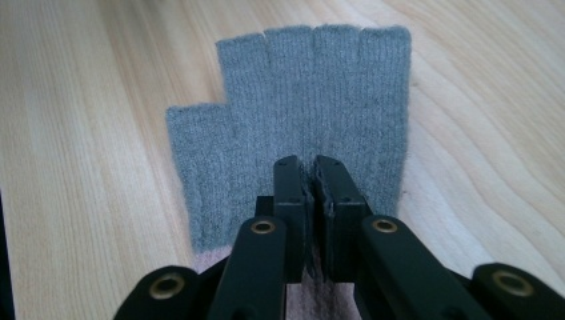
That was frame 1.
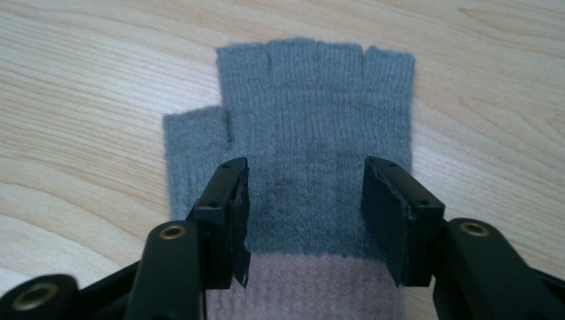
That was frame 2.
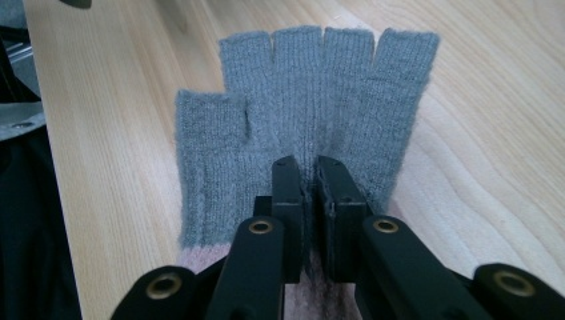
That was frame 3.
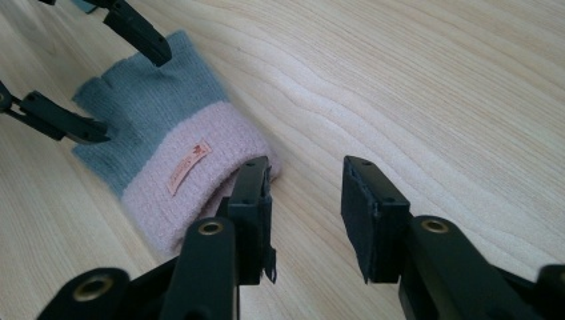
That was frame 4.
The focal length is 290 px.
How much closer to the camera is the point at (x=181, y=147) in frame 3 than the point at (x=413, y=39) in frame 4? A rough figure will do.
9 centimetres
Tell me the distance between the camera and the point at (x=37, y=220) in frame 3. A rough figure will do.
20 centimetres
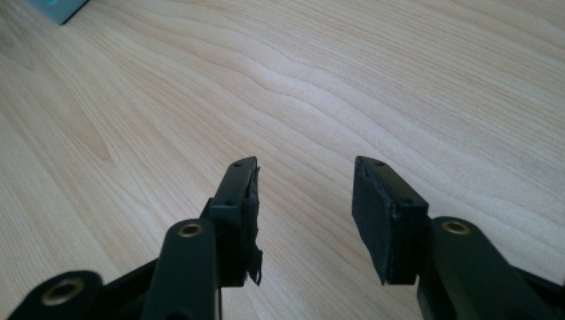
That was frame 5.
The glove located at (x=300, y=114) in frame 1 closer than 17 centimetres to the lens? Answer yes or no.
yes
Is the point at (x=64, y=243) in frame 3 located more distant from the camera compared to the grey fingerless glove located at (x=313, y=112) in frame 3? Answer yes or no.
yes
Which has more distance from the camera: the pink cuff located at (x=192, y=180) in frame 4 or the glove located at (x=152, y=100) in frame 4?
the glove
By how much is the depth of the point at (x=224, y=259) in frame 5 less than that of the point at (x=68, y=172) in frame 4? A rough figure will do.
14 centimetres
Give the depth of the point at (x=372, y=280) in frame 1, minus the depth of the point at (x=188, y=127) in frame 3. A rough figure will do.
-5 centimetres
